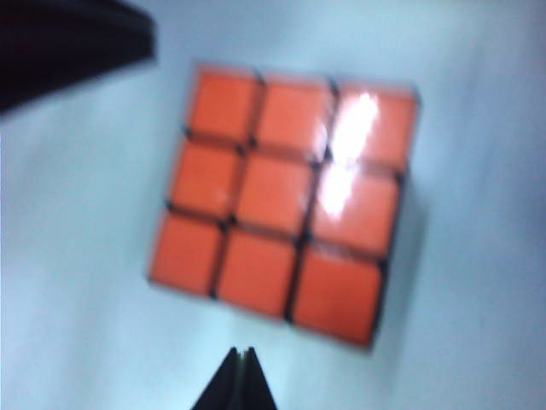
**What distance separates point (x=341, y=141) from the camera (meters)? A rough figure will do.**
0.10 m

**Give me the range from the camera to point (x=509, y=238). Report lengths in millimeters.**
132 mm

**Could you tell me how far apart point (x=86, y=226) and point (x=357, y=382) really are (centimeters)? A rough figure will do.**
13 cm

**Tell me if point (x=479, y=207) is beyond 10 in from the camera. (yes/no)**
no

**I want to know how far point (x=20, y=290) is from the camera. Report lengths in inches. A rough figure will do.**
7 in

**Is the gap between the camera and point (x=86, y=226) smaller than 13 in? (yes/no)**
yes

